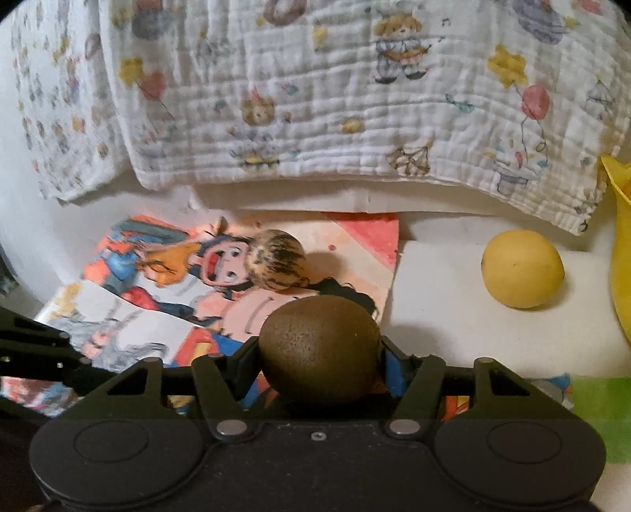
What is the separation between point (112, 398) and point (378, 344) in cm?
10.4

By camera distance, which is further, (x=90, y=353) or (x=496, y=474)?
(x=90, y=353)

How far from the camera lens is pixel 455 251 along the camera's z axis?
9.45 inches

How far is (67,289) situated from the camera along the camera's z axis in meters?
0.270

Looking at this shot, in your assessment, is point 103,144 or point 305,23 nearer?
point 305,23

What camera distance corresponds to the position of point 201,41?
177mm

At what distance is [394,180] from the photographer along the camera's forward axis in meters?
0.219

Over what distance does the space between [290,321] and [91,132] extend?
1.379ft

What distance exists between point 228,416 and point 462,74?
220 millimetres

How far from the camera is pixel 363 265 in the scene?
24.8cm

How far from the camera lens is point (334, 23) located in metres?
0.154

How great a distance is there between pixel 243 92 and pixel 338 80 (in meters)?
0.079

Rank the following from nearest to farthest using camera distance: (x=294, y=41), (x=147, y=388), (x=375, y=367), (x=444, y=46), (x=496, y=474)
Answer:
1. (x=496, y=474)
2. (x=147, y=388)
3. (x=375, y=367)
4. (x=444, y=46)
5. (x=294, y=41)

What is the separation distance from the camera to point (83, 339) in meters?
0.222

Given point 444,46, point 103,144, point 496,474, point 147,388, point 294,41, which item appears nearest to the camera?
point 496,474

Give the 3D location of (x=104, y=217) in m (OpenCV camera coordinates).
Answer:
(-0.400, -0.099, 0.436)

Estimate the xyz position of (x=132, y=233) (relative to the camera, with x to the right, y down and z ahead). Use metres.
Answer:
(-0.246, -0.050, 0.332)

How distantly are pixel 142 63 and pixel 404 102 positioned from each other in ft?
0.742

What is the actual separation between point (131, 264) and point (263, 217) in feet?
0.531

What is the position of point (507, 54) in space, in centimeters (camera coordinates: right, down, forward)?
(12.3, -14.2, 12.3)

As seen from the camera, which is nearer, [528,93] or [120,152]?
[528,93]

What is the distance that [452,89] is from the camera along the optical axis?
0.515ft

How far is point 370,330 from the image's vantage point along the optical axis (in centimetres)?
12.4
